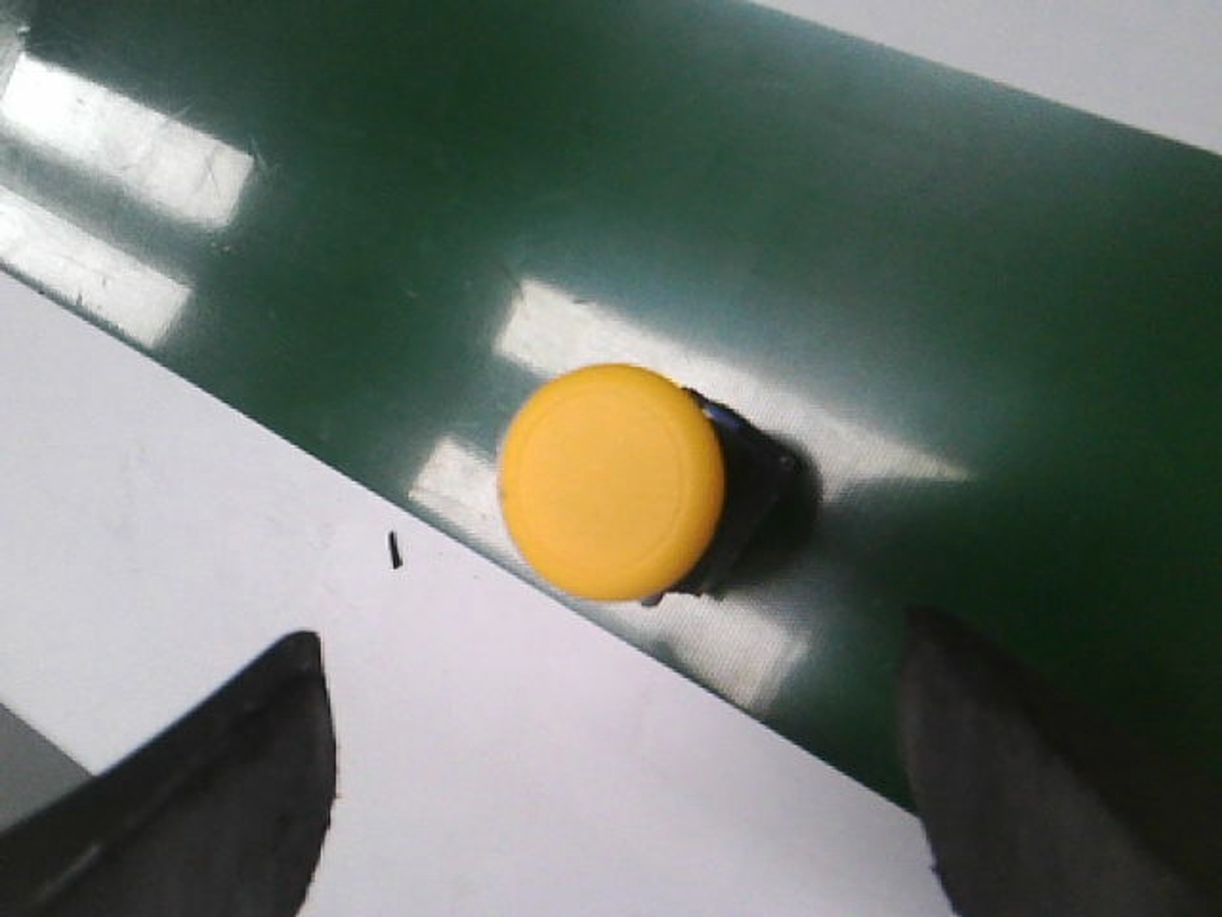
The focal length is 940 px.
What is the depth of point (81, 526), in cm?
37.0
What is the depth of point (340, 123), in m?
0.27
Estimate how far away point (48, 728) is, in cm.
36.6
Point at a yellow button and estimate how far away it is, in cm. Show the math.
Pixel: (613, 472)
Opposite edges: (612, 365), (612, 598)
Apparent size = 598 - 365 = 233 px
Real size ≈ 3.7 cm
Depth = focal length × real size / apparent size = 940 × 3.7 / 233 = 14.9 cm
